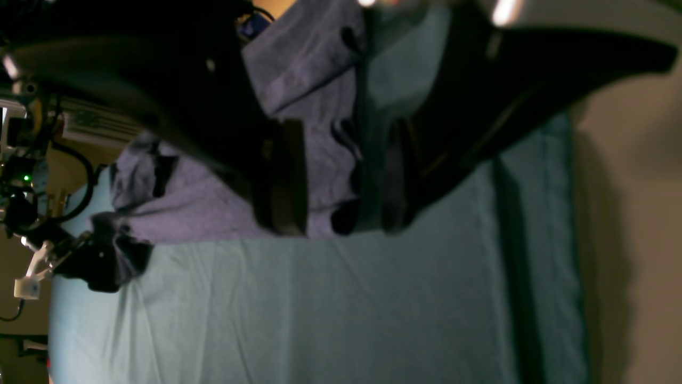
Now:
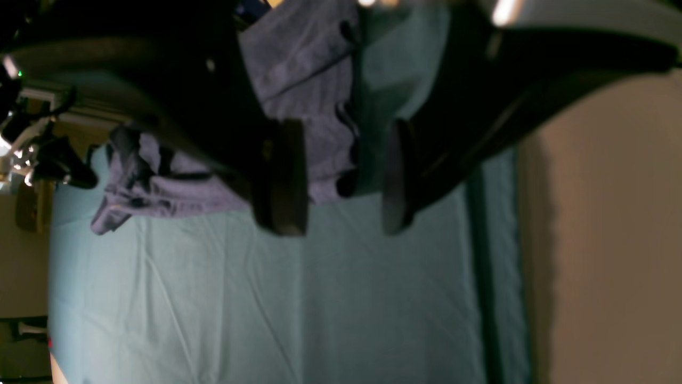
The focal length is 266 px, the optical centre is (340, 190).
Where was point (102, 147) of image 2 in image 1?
[108, 167]
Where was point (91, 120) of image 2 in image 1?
[103, 140]
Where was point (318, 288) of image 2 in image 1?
[310, 345]
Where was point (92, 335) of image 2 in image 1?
[83, 364]
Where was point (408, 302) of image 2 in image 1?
out of view
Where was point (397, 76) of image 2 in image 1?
[407, 89]
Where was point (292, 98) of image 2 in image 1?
[290, 115]
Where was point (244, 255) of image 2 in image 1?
[230, 293]
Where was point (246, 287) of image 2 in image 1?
[229, 333]
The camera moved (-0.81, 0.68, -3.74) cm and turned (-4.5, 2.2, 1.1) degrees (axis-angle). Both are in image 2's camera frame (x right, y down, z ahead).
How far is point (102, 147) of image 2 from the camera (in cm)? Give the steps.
In image 1: (108, 167)
Lens distortion: too large to triangulate
Depth by eye ~ 73.1 cm
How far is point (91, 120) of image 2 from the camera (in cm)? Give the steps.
In image 1: (103, 140)
Lens distortion: too large to triangulate
Depth by eye ~ 99.9 cm
